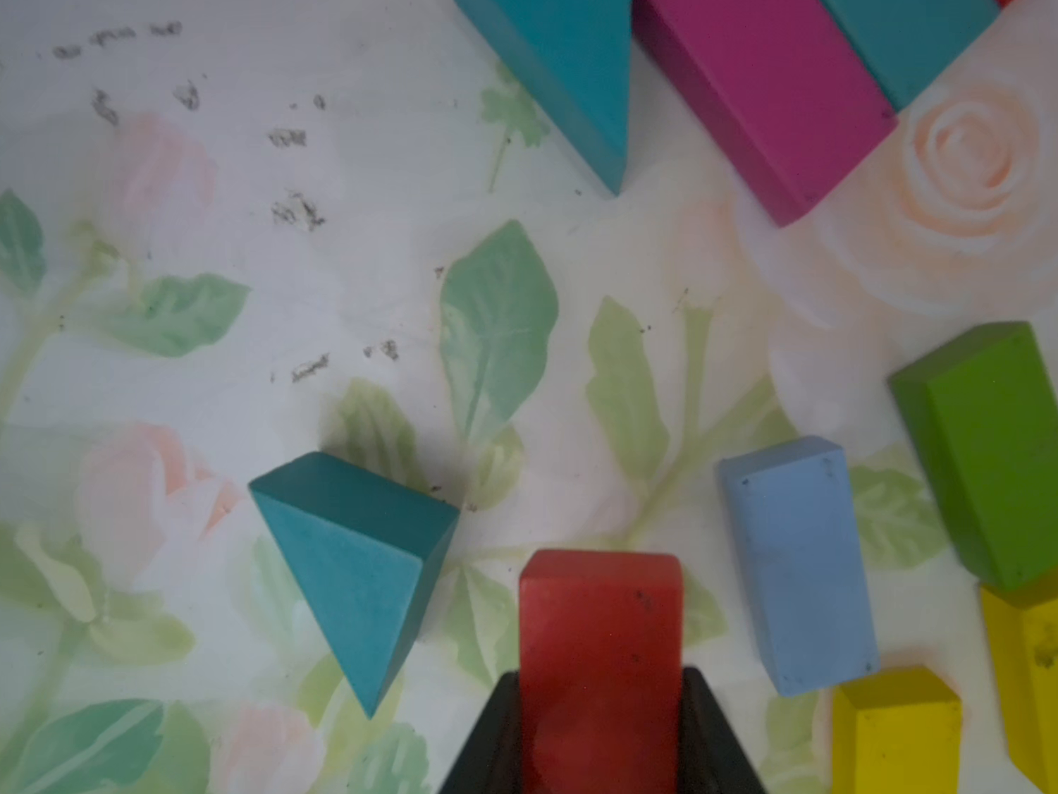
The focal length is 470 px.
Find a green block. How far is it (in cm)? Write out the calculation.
Pixel: (974, 395)
Opposite edges: (953, 339), (1046, 571)
Size in pixels = √((1046 - 953)² + (571 - 339)²) = 250 px
Real size ≈ 6.4 cm
Depth = focal length · real size / size in pixels = 470 · 6.4 / 250 = 12.0 cm
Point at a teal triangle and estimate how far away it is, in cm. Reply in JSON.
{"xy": [364, 533], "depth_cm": 10.5}
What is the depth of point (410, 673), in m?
0.142
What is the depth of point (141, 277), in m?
0.121
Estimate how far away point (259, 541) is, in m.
0.133
